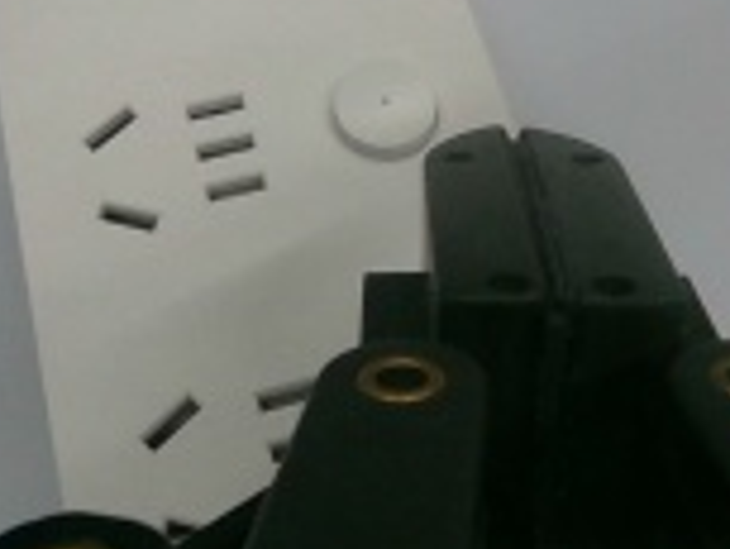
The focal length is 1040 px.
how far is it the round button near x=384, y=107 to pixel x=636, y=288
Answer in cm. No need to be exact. 6 centimeters.
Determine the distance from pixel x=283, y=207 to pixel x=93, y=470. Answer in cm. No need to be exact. 4 centimeters.
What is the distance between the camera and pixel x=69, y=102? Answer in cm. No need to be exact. 14 centimeters.
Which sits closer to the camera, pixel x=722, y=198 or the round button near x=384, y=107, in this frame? The round button near x=384, y=107.
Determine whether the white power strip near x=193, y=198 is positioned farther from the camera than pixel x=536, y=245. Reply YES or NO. YES.
